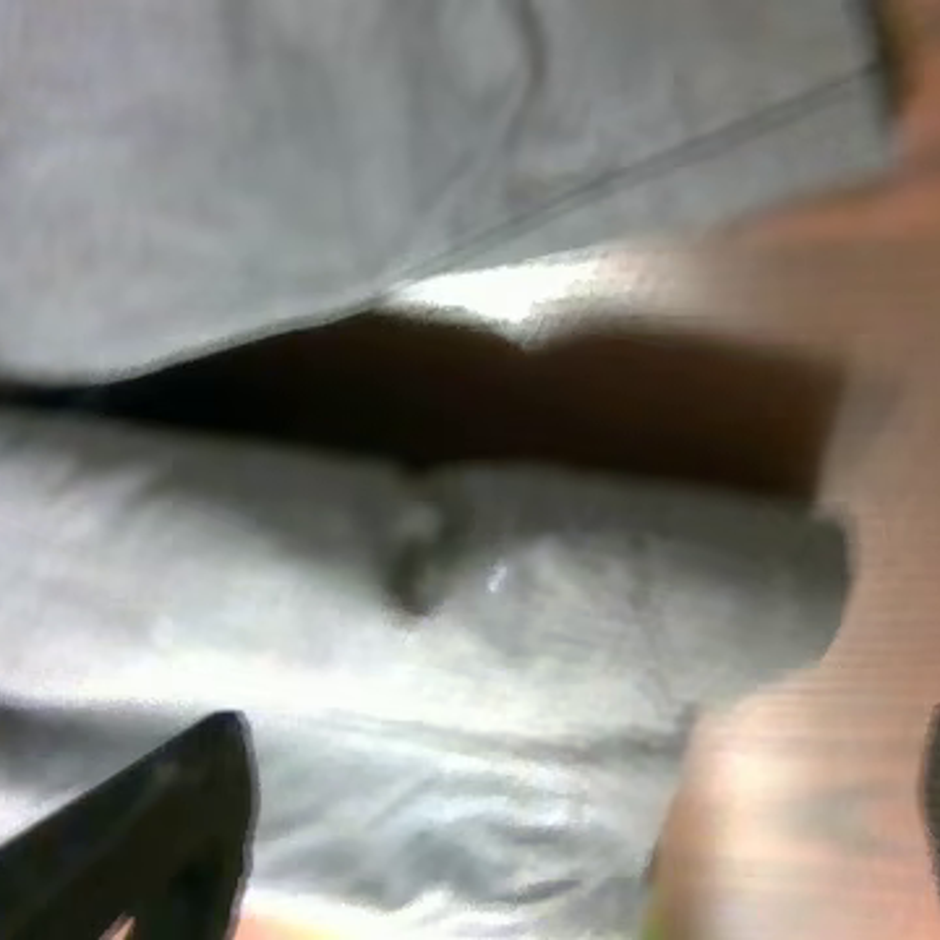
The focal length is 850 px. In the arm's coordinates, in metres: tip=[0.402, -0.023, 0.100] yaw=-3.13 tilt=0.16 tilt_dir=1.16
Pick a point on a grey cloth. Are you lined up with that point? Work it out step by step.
Grey cloth: at (87, 186)
Spot straight below the gripper: (618, 349)
Gap right in the image: about -0.115 m
Gap up in the image: about 0.033 m
Image right, in the arm's axes = (cos(yaw), sin(yaw)) = (cos(-3.13), sin(-3.13)) = (-1.000, -0.012)
Image up, in the arm's axes = (-sin(yaw), cos(yaw)) = (0.012, -1.000)
Move = gap right * image right + gap up * image up = -0.115 * (-1.000, -0.012) + 0.033 * (0.012, -1.000) = (0.115, -0.032) m
Target = tip + move = (0.402, -0.023) + (0.115, -0.032) = (0.517, -0.055) m
Distance to move = sqrt(0.115^2 + (-0.032)^2) = 0.119 m
Lined up (within 0.02 m)? 0.119 >= 0.02, so no
